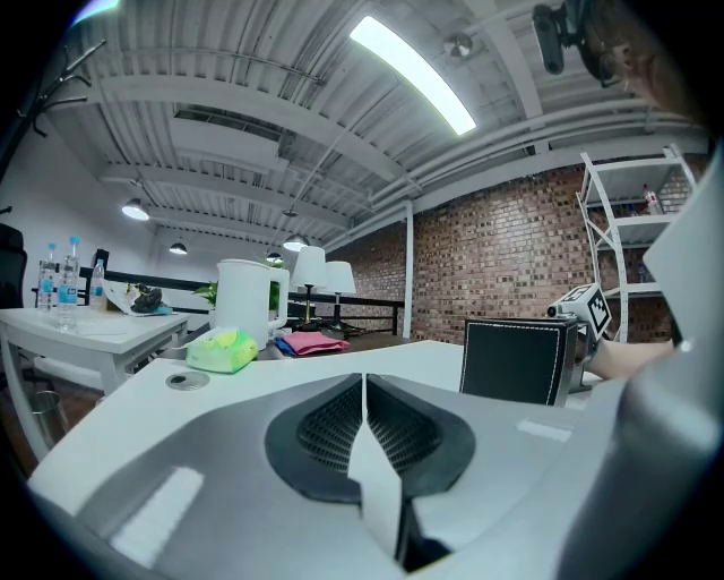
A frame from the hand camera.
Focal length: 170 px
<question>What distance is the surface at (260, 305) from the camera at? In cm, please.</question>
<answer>41.2 cm</answer>
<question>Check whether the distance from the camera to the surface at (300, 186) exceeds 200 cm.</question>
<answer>yes</answer>
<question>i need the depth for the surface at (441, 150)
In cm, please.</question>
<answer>180.5 cm</answer>
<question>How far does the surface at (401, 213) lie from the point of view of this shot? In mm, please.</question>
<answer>2838 mm</answer>
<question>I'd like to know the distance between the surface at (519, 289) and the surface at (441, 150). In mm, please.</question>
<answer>2004 mm</answer>
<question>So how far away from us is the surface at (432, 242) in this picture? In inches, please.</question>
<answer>91.1 in</answer>
